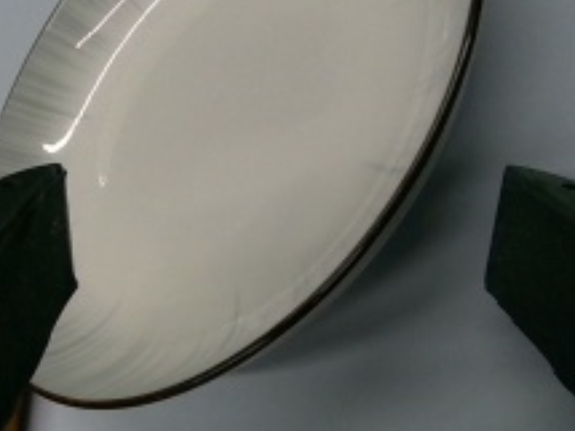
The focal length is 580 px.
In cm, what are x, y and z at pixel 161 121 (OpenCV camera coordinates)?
(-4.4, -3.2, 19.7)

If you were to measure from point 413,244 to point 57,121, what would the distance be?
147mm

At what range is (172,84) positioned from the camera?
7.89 inches

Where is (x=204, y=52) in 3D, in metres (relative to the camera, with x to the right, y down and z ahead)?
(-0.029, -0.057, 0.196)

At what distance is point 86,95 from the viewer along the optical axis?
218 millimetres

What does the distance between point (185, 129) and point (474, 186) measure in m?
0.097

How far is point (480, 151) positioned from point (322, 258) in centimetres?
4.3

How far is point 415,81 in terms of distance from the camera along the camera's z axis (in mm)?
134

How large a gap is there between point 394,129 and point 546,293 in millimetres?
61

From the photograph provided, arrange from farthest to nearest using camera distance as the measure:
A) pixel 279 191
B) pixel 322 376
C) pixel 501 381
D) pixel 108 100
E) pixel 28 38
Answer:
pixel 28 38 → pixel 108 100 → pixel 279 191 → pixel 322 376 → pixel 501 381

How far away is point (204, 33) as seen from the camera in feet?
0.652

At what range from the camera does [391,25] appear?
0.144 metres

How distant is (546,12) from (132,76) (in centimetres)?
14.0

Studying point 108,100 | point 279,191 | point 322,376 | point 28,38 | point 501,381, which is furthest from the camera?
point 28,38

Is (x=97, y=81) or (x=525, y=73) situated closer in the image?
(x=525, y=73)

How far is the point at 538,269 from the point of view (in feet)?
0.277

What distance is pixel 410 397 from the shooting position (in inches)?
4.83

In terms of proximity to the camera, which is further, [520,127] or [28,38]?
[28,38]

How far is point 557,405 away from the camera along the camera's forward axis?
10.8 cm

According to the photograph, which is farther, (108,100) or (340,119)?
(108,100)

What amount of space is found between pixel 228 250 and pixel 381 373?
0.053 m

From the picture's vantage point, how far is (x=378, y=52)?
5.76 inches

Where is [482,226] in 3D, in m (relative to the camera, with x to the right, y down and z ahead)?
(0.041, 0.002, 0.127)
